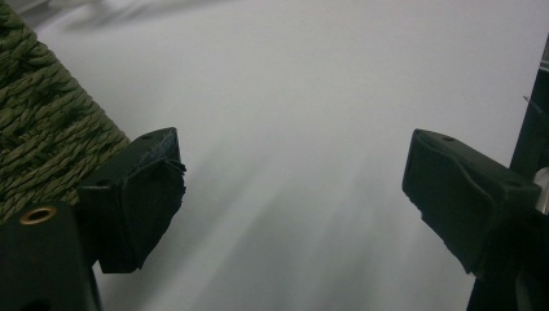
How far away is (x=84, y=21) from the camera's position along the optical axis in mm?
243

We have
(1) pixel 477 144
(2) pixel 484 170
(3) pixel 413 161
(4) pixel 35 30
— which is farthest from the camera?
(4) pixel 35 30

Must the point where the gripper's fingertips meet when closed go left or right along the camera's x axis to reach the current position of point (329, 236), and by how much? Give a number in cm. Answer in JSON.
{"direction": "right", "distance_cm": 1.9}

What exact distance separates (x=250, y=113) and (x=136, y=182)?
0.10 m

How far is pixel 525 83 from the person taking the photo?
16.6cm

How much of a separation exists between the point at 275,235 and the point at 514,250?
3.25 inches

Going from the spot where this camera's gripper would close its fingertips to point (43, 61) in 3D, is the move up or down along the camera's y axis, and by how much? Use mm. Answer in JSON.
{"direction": "up", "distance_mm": 27}

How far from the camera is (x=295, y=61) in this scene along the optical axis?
190 millimetres

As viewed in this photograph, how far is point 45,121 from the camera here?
4.14 inches

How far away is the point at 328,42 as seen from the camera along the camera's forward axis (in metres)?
0.20

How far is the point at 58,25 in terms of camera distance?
243 millimetres

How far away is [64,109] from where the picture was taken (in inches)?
4.25

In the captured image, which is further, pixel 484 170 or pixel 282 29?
pixel 282 29

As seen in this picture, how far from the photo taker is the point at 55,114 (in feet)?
0.35

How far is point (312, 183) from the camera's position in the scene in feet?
0.45

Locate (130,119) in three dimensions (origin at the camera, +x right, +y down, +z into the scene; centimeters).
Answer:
(-8.8, -2.2, 17.1)

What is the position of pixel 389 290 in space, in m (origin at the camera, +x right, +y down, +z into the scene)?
(0.045, 0.053, 0.109)

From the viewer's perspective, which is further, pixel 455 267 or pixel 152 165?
pixel 455 267

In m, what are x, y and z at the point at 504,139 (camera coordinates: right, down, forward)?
(0.120, -0.009, 0.145)

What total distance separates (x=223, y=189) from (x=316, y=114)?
68 mm

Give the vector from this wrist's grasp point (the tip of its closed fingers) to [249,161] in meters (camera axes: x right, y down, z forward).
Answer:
(-0.018, 0.008, 0.040)

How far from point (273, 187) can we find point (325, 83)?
3.10 inches

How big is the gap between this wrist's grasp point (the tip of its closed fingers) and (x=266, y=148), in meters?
0.04

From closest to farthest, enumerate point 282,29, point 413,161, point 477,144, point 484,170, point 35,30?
1. point 484,170
2. point 413,161
3. point 477,144
4. point 282,29
5. point 35,30

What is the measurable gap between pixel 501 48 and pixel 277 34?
0.496ft

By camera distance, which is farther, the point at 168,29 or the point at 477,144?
the point at 168,29

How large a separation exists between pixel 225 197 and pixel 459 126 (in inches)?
5.13
